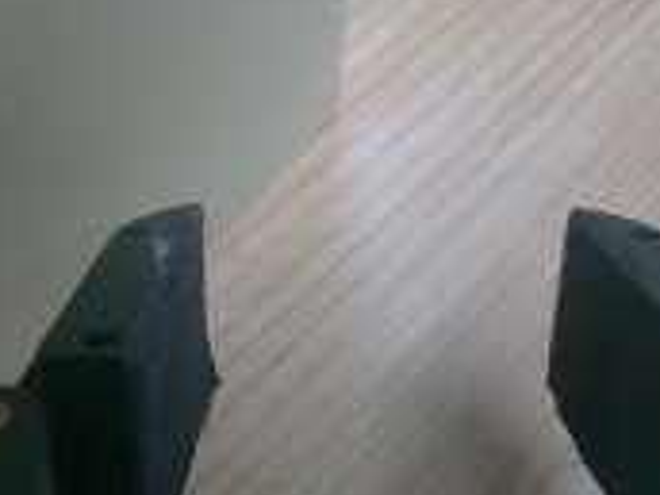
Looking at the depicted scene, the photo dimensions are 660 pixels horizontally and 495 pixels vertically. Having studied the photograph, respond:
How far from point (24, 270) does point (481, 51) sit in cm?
10.0

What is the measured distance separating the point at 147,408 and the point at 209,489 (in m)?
0.045

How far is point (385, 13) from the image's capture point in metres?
0.163

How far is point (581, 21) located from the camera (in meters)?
0.162

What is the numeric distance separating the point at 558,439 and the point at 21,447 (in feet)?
0.258

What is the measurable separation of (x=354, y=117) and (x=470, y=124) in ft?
0.067

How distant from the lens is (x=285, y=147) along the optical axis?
138 mm

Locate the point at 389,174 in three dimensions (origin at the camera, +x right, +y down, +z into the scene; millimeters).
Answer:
(10, -12, 141)

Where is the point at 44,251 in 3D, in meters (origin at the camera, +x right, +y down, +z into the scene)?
(-0.031, 0.000, 0.090)

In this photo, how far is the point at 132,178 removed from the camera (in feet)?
0.312

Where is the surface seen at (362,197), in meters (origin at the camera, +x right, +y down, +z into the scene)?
(0.005, -0.008, 0.139)

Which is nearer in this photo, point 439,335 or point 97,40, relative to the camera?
point 97,40

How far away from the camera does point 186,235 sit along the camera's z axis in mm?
91

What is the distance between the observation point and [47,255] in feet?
0.295

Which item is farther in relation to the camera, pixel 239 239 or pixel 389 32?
pixel 389 32

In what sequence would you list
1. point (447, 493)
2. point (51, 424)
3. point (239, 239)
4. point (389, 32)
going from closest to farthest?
point (51, 424) < point (447, 493) < point (239, 239) < point (389, 32)

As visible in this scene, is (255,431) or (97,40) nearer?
(97,40)

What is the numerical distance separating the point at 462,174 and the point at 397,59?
1.15 inches

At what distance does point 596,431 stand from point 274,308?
5.3 cm

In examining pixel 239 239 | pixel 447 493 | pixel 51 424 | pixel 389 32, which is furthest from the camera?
pixel 389 32

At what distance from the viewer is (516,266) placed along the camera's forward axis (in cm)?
13.1

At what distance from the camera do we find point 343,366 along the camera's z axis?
0.122 meters

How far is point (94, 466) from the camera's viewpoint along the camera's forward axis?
6.8 centimetres
